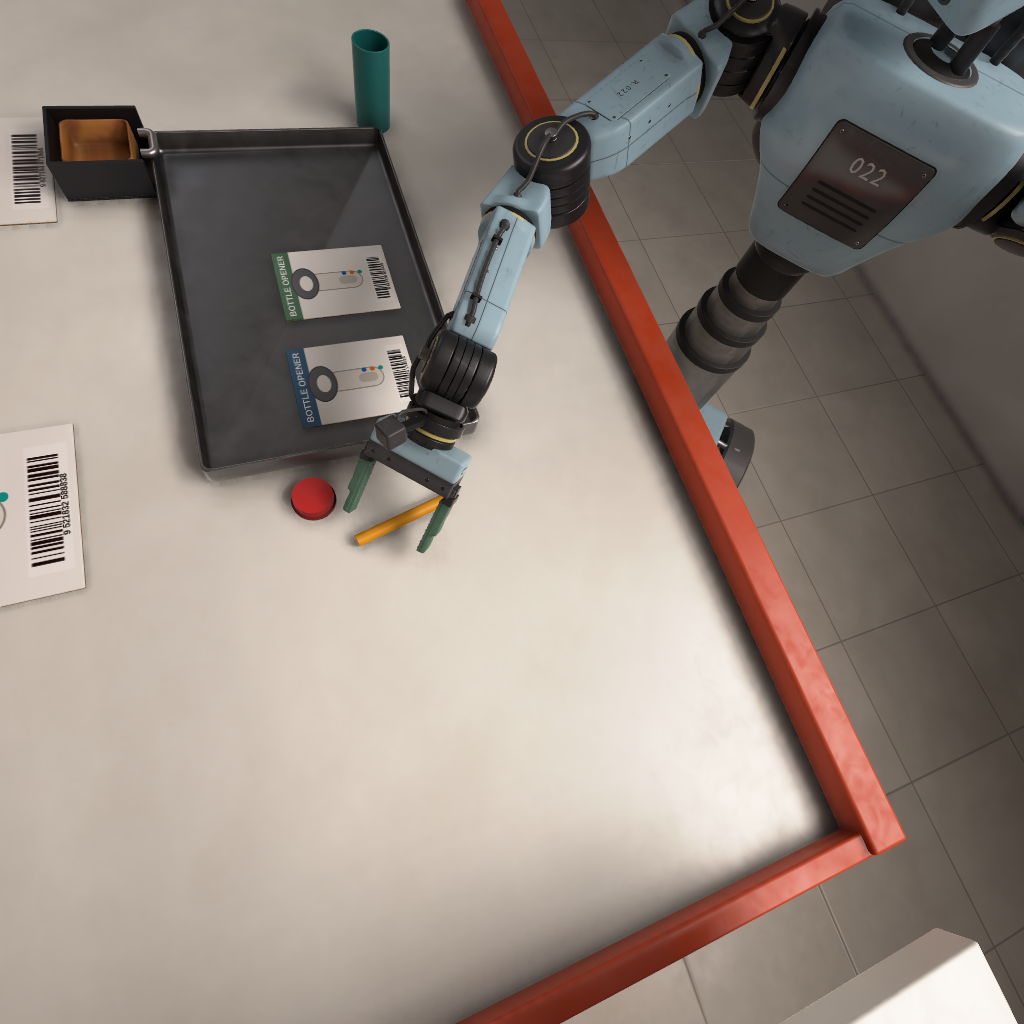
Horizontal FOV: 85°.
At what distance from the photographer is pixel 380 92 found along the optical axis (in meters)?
0.940

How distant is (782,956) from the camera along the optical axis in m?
1.316

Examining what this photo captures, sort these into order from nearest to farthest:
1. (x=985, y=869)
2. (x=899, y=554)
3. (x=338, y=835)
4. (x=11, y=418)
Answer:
(x=338, y=835) < (x=11, y=418) < (x=985, y=869) < (x=899, y=554)

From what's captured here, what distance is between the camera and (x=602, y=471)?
0.827 metres

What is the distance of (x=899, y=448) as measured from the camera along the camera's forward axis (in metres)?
2.005

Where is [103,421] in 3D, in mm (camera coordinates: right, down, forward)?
(-521, -116, 709)

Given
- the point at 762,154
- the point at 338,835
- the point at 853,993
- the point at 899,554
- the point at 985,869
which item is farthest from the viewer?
the point at 899,554

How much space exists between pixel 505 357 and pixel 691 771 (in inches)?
25.06

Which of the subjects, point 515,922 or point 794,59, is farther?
point 794,59

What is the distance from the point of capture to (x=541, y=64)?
2449 mm

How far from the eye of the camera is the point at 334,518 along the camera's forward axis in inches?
28.38

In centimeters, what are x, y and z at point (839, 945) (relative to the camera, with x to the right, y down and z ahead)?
(79.5, 105.3, 135.0)

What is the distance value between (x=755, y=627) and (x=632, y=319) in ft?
1.650

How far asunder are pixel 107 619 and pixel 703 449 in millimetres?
792

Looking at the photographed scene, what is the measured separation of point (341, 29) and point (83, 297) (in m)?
0.770

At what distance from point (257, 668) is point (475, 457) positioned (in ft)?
1.264

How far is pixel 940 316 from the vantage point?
2086mm

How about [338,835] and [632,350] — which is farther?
[632,350]

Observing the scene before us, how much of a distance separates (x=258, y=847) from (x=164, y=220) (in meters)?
0.835

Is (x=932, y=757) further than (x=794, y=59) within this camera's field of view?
Yes

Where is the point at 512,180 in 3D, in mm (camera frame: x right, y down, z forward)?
(1, -397, 666)

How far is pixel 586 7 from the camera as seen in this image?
8.832 ft

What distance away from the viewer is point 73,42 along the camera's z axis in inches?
37.05
